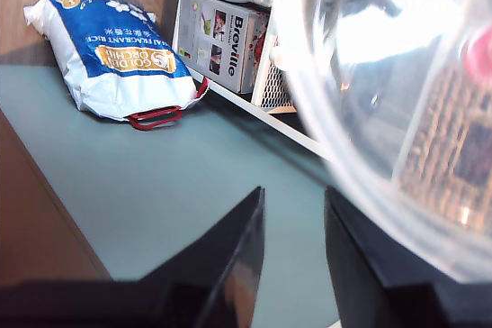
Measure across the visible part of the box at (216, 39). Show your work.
Physical size ~ 17.5 cm
Edge pixels: (207, 75), (227, 2)
Size in the image = sqrt((227 - 207)**2 + (75 - 2)**2) = 76 px
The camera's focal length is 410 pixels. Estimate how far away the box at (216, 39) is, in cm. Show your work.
Depth = focal length * physical size / size in the image = 410 * 17.5 / 76 = 94.4 cm
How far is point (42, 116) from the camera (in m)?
0.744
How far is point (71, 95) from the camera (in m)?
0.812
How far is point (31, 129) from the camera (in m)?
0.692
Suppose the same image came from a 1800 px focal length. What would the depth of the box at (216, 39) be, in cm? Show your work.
Depth = focal length * physical size / size in the image = 1800 * 17.5 / 76 = 414.5 cm
